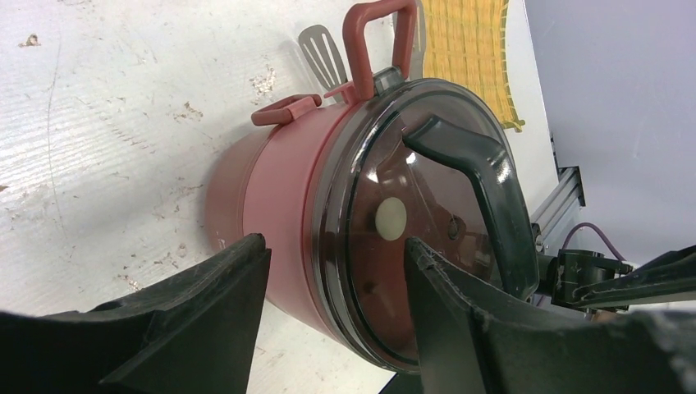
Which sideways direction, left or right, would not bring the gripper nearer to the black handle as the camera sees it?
left
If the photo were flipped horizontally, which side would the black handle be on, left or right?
left
